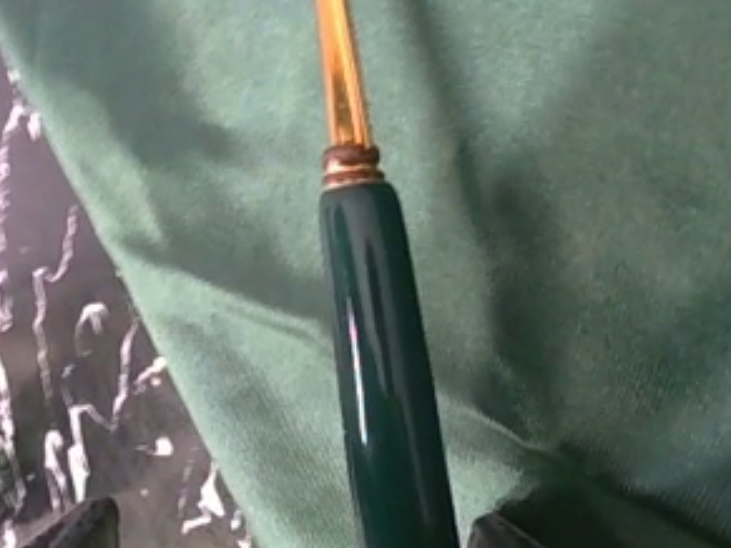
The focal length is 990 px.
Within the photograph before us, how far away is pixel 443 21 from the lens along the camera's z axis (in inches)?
4.91

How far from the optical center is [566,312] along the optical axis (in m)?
0.12

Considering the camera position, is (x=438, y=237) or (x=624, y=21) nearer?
(x=624, y=21)

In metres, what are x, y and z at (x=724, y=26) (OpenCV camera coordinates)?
(0.033, -0.023, 0.098)

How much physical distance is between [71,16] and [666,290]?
13.6 cm

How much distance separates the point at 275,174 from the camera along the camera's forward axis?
16.0cm

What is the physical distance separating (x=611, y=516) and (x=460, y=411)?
0.03m

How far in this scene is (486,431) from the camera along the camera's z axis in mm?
138

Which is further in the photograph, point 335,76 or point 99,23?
point 99,23

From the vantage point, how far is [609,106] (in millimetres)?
110

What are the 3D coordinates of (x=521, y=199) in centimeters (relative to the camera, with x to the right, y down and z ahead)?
(1.9, -0.9, 12.3)

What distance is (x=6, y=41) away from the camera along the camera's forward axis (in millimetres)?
222

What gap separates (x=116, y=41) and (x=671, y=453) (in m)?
0.13

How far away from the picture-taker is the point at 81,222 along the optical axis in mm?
234

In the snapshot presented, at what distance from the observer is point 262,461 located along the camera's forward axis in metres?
0.19

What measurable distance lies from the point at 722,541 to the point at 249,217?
0.298ft

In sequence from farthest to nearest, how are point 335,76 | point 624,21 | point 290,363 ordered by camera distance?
point 290,363
point 335,76
point 624,21

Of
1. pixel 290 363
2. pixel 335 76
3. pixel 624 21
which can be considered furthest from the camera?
pixel 290 363

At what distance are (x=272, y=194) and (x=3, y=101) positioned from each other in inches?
4.76

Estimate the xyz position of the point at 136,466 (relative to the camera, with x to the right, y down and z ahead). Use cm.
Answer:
(-6.1, 5.1, 25.3)

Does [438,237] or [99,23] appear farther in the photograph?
[99,23]

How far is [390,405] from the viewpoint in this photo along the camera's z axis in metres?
0.12
